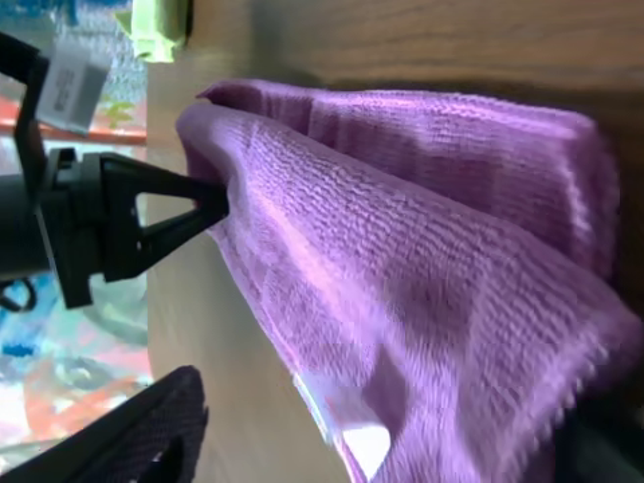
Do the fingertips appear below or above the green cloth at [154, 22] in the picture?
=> below
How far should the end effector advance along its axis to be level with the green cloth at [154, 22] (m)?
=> 0.384 metres
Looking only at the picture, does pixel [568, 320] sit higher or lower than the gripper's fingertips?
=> higher
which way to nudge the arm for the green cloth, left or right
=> left
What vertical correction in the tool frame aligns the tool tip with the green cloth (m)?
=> up 0.089 metres
